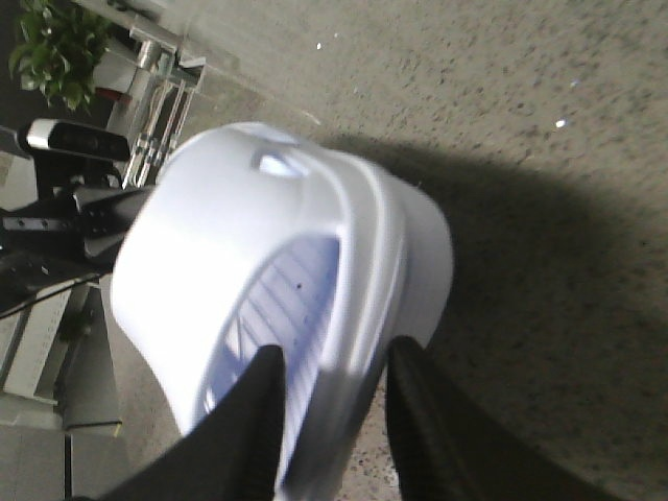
Could you check if point (627, 228) is closer to the camera than 300 mm?

yes

Tell which is farther away: point (466, 69) or point (566, 444).

Point (466, 69), I'd say.

Please compute the straight-line distance between point (566, 444) and point (285, 277).

104 mm or so.

the depth at point (523, 470)?

Approximately 66 mm.

the depth at point (285, 277)?

About 155 mm.

How far is point (389, 95) from me, looking through this camera?

Maybe 318 mm.

need distance point (563, 311) to point (627, 228)

Close to 35 mm.

